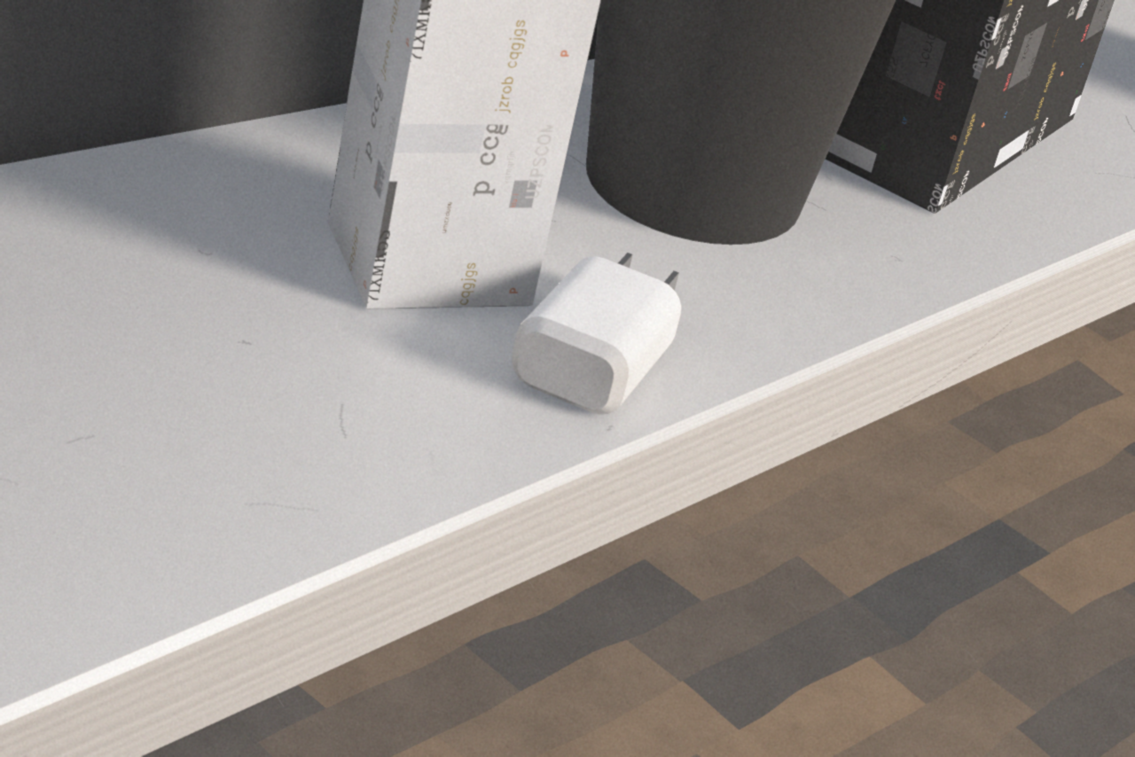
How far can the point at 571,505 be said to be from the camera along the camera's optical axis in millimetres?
570

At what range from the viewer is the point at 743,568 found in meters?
1.943

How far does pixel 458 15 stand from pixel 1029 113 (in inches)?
9.04

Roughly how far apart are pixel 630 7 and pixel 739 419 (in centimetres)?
11.0

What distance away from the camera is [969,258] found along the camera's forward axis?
0.681 m

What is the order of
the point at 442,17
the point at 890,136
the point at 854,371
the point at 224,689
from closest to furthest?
the point at 224,689
the point at 442,17
the point at 854,371
the point at 890,136

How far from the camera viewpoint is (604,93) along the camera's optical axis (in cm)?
65.5

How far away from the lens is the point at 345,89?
0.682 metres

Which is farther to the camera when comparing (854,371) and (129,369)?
(854,371)

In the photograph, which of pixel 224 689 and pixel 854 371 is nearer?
pixel 224 689

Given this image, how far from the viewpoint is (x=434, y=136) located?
0.578 m

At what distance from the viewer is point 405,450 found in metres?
0.558

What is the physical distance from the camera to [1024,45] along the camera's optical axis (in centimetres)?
69.2

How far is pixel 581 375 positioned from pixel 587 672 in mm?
1246

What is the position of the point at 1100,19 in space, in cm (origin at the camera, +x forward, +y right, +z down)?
(74.0, 15.9, -10.7)

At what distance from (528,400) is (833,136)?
130 millimetres

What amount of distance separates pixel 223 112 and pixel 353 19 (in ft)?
0.143

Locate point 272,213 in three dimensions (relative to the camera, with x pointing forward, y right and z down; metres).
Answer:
(0.630, -0.075, -0.042)

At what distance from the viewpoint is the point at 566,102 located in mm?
584

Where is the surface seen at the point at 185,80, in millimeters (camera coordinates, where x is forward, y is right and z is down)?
(646, -99, -77)

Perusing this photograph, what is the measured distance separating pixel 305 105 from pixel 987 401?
5.265 ft

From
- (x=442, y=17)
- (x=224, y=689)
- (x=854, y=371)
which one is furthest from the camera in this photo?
(x=854, y=371)
